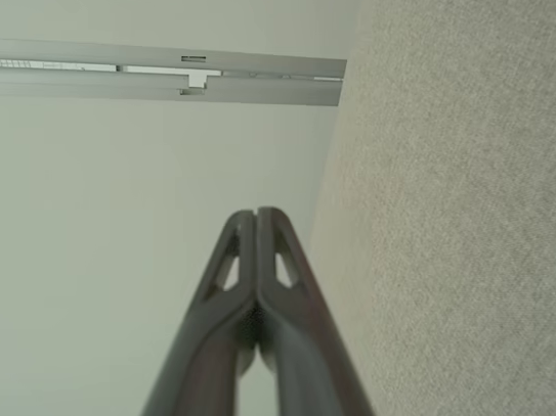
Which is more close to camera, the spot at (413, 265) or the spot at (508, 125)? Answer in a sentence.
Pretty sure it's the spot at (508, 125).

distance camera the spot at (71, 268)
Answer in a sentence.
Its depth is about 0.786 m.

Is the spot at (374, 62) located more distant from the camera compared to the spot at (86, 343)? Yes or no?
no

